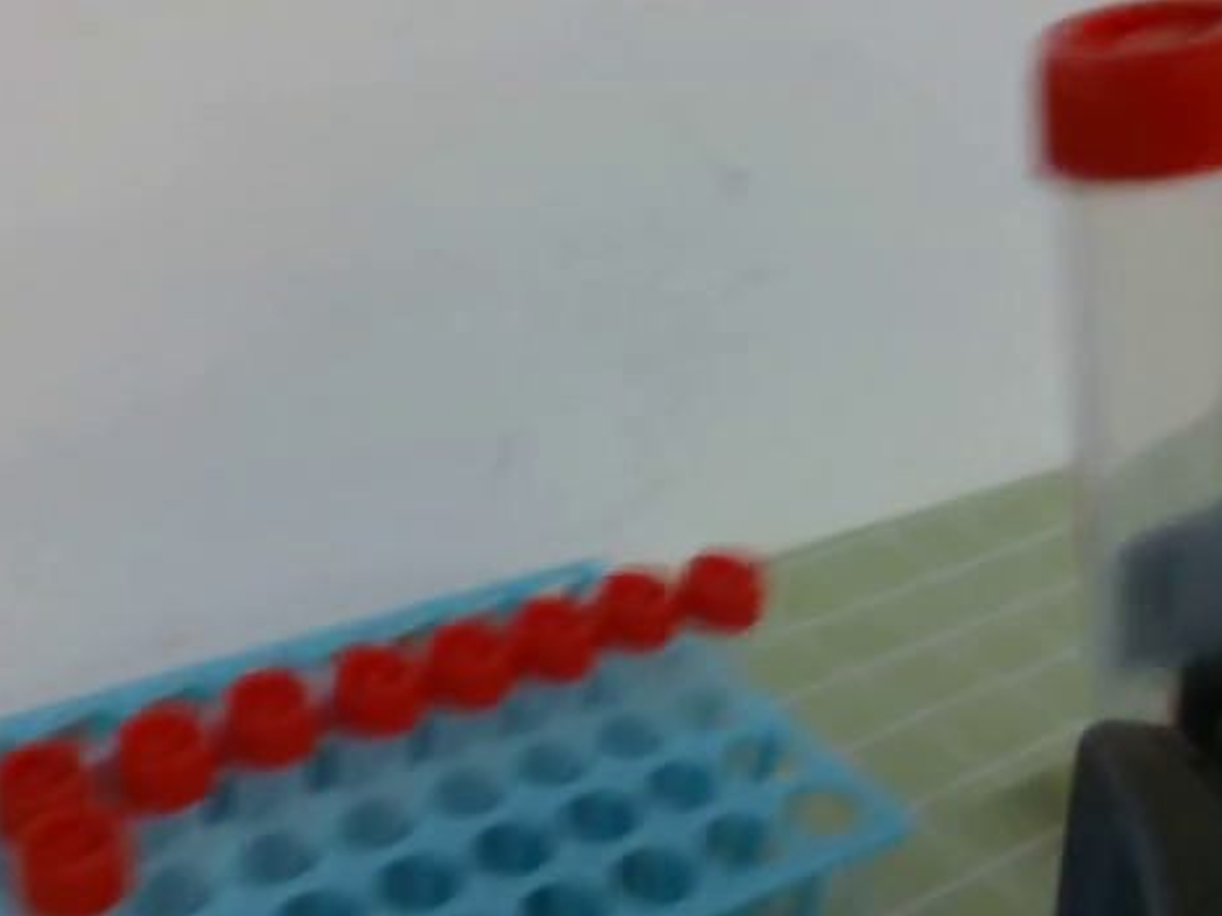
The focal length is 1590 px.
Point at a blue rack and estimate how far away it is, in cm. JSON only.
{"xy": [595, 875], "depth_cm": 48.9}
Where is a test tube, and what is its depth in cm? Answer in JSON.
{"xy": [71, 854], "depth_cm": 42.3}
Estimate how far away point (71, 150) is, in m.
0.538
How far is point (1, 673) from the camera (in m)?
0.594
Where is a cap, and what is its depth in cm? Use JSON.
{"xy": [270, 728], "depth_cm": 46.0}
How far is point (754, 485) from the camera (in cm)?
75.0
